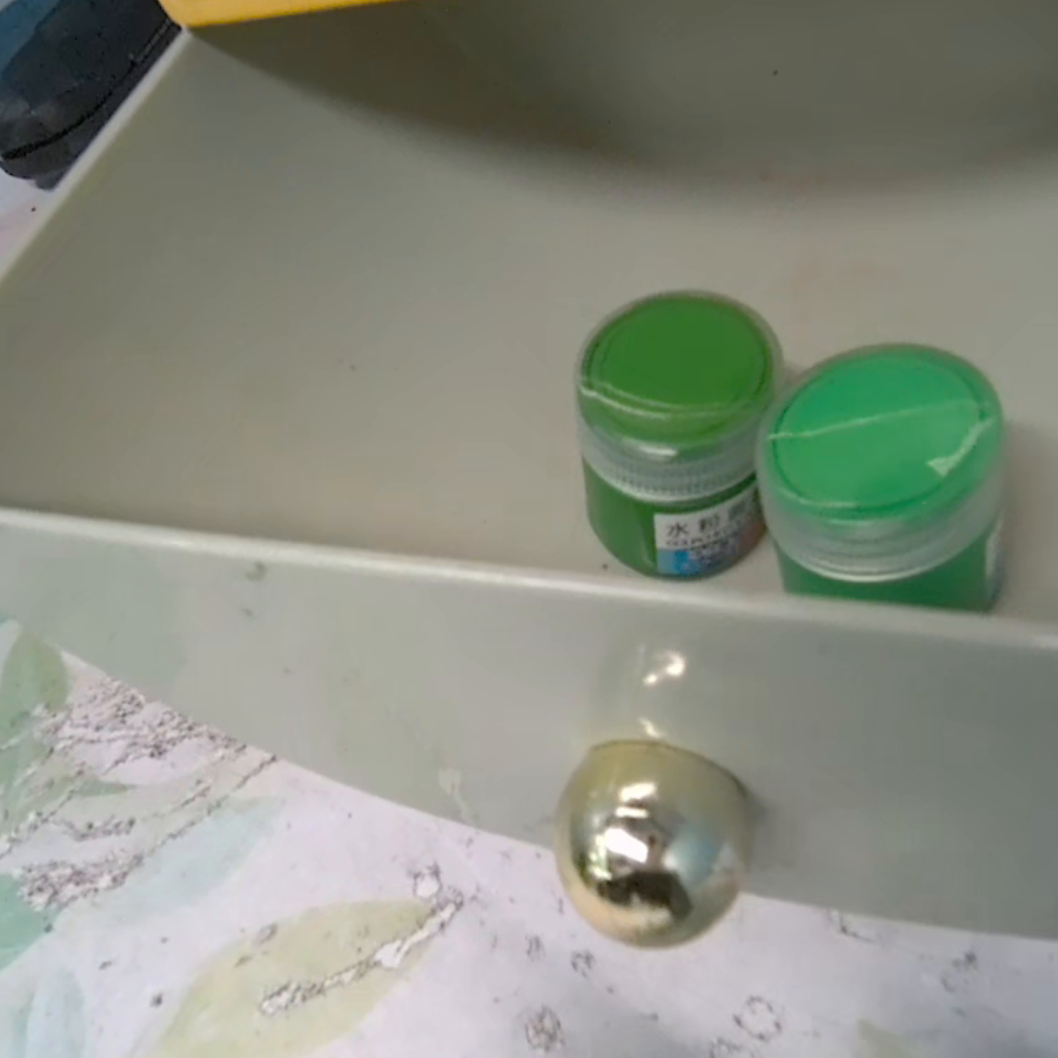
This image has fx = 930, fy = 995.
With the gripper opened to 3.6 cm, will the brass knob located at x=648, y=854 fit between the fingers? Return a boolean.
true
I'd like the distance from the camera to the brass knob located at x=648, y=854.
I'd estimate 0.101 m.
